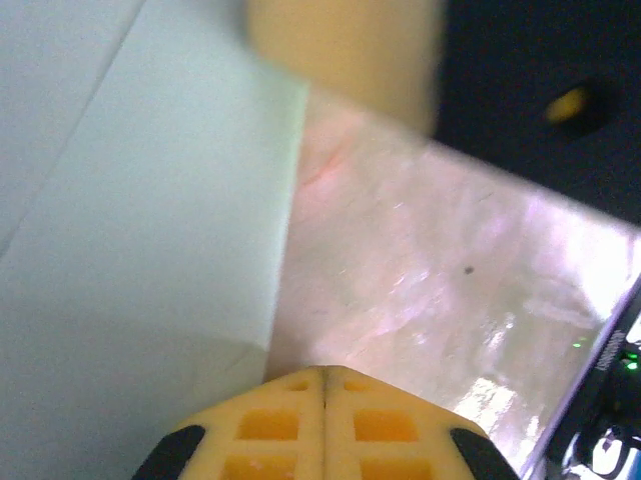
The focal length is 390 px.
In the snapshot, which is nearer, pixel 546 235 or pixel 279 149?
pixel 279 149

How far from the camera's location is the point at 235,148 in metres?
0.071

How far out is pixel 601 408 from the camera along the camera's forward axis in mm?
277

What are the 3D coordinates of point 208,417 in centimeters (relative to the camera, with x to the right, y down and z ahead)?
(-1.9, 3.1, 6.7)

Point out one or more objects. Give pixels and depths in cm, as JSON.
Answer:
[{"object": "paper", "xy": [149, 250], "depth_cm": 6.5}]

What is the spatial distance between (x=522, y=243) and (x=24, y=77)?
165 mm

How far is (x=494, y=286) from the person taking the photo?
5.97 inches

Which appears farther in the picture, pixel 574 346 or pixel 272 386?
pixel 574 346

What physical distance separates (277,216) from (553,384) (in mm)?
231

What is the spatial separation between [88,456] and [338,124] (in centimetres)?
7.7

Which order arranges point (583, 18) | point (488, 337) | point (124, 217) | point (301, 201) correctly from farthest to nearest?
point (488, 337) → point (301, 201) → point (124, 217) → point (583, 18)

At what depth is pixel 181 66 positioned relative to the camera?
62 millimetres

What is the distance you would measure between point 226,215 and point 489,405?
0.519ft

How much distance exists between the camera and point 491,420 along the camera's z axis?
0.180 meters

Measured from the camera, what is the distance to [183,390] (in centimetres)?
7.4

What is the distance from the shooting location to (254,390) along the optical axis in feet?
0.253

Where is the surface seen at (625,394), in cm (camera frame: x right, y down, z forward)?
(21.6, 11.0, 27.6)

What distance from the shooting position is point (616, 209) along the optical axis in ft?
0.140
